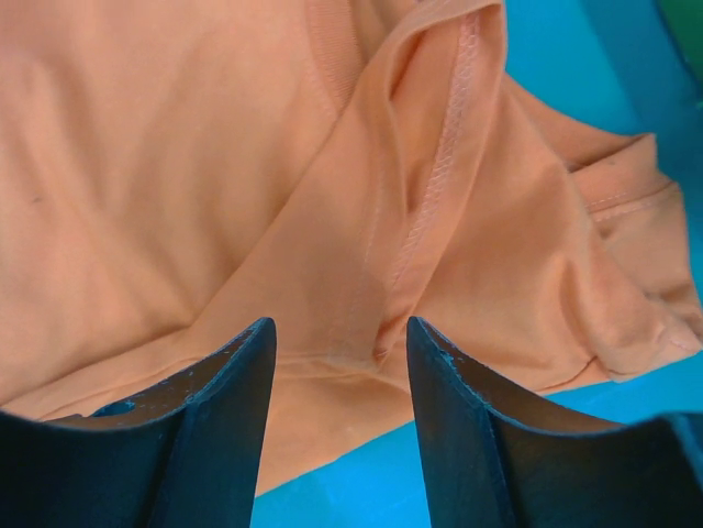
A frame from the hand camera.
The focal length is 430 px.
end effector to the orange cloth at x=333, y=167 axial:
0.070 m.
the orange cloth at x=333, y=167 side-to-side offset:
Left: 0.004 m.
